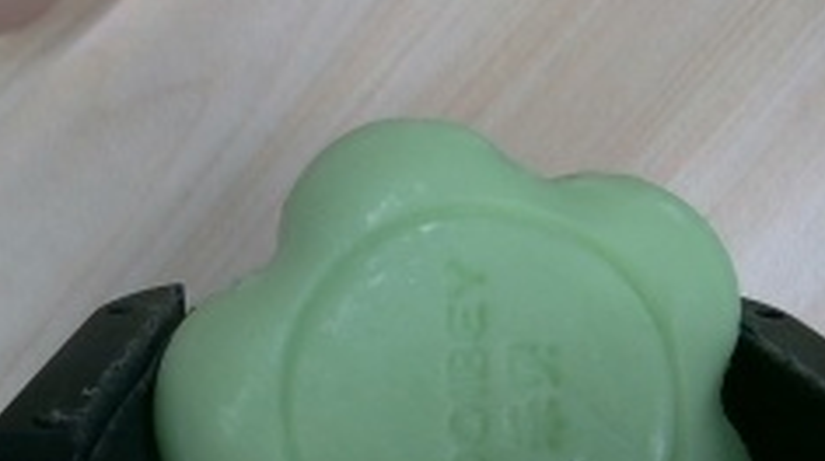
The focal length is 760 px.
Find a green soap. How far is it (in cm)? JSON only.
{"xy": [442, 424], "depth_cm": 7.3}
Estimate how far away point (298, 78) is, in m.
0.163
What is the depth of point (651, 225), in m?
0.079
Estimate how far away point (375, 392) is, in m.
0.074
